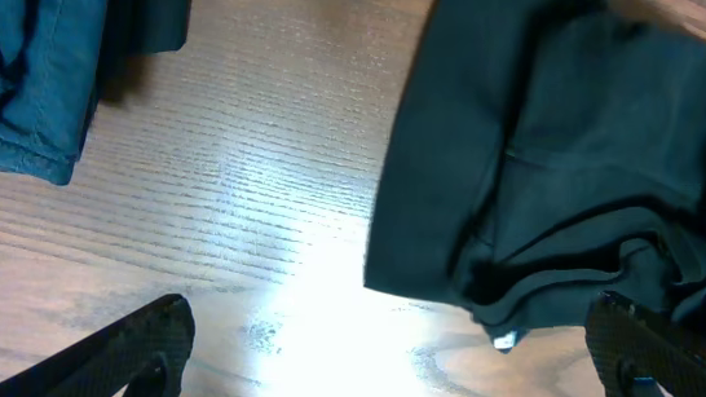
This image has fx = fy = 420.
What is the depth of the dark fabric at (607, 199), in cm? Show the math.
Real span ≈ 19.4 cm
Opposite edges: (558, 325), (672, 34)
Span in the image = √((672 - 558)² + (325 - 34)²) = 313 px
Distance = focal length × real span / span in the image = 420 × 19.4 / 313 = 26.0 cm
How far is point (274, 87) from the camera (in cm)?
23.1
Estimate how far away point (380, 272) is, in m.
0.268
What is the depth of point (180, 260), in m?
0.254
